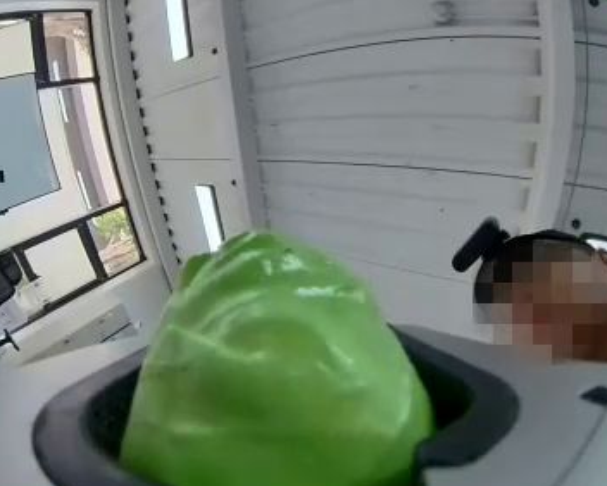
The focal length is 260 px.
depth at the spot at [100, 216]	285 cm
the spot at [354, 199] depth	179 cm
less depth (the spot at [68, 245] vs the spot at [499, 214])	The spot at [499, 214]
